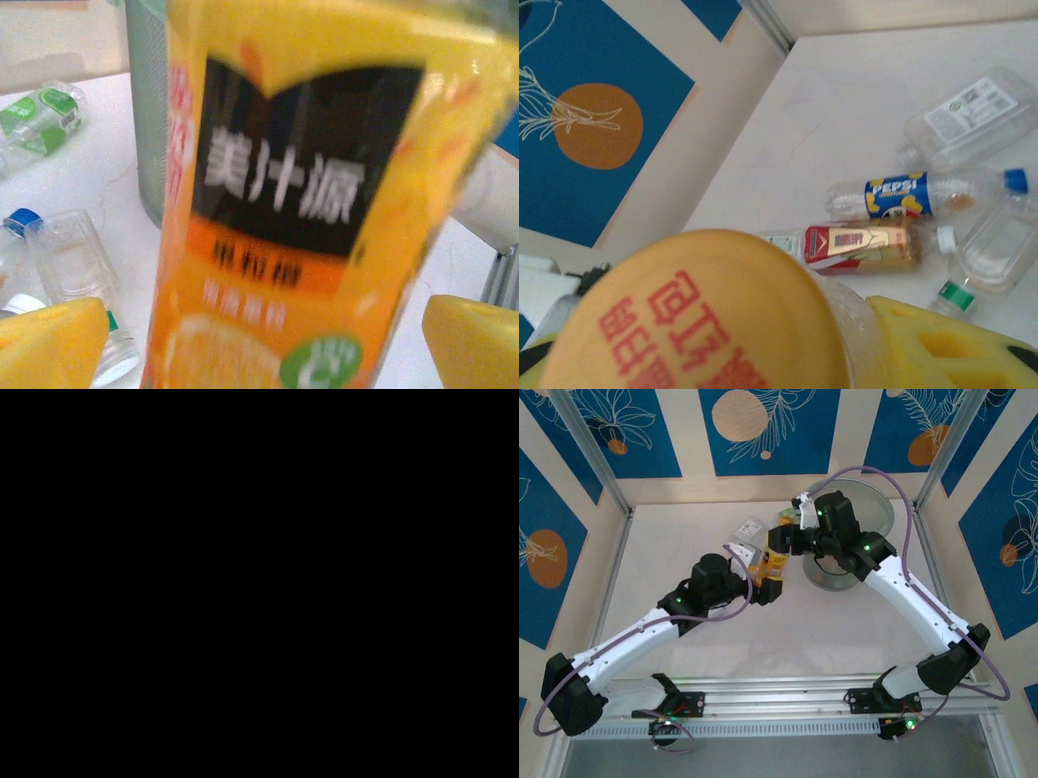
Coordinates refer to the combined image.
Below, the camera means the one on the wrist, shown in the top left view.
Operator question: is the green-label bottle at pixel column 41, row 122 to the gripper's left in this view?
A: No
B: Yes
B
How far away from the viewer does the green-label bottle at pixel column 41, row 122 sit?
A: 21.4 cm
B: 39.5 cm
B
